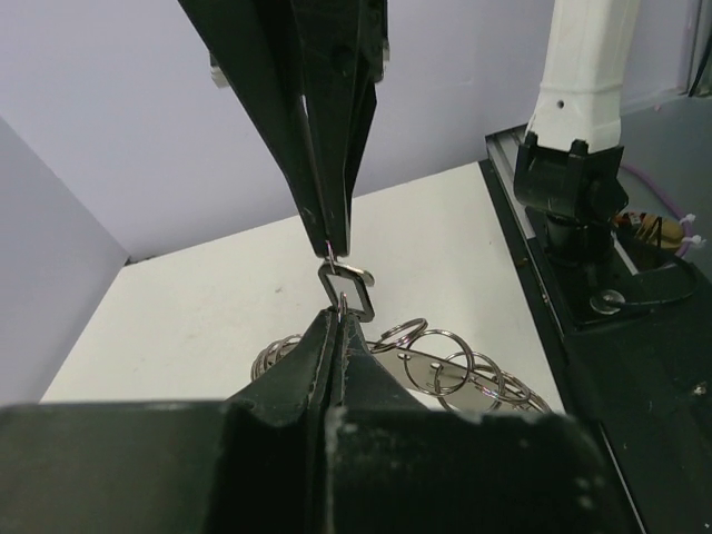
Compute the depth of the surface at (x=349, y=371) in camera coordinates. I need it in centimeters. 9.3 cm
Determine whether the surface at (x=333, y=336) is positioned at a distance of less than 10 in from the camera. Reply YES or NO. YES
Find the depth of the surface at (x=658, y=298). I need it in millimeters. 410 mm
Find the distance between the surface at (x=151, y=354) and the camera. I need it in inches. 24.9 in
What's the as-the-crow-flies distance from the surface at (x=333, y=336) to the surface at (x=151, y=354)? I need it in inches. 23.5 in
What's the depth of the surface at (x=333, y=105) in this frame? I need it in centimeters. 14.7 cm
